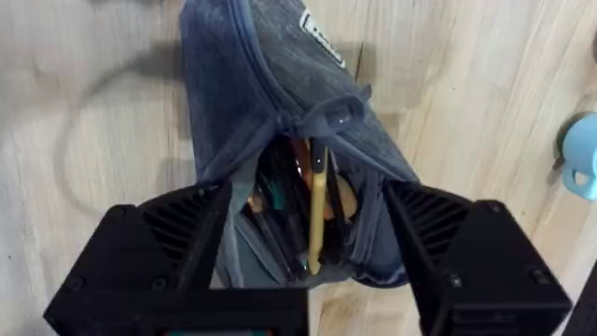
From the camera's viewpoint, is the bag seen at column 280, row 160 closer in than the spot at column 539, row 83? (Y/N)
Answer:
Y
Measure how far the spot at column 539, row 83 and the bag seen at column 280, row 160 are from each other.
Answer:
They're about 23.2 cm apart.
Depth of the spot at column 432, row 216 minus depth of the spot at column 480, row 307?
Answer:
Close to 4.8 cm.
